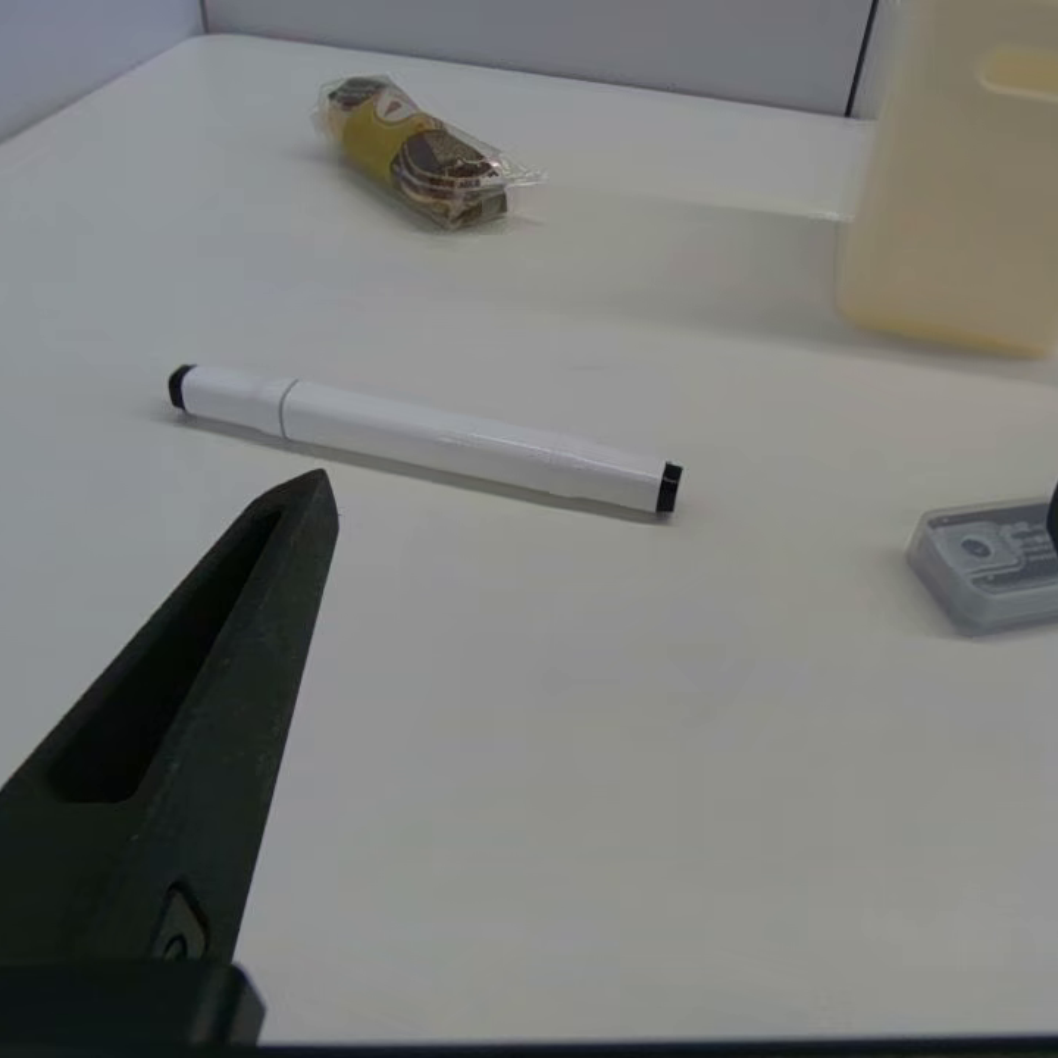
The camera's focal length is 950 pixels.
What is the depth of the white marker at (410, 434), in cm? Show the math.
True span ≈ 15.3 cm
Endpoints: (168, 384), (676, 490)
Span in the image = √((676 − 168)² + (490 − 384)²) = 519 px
Distance from the camera = focal length × true span ÷ span in the image = 950 × 15.3 ÷ 519 = 28.0 cm
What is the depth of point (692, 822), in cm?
20.0
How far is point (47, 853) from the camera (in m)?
0.067
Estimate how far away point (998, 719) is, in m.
0.230
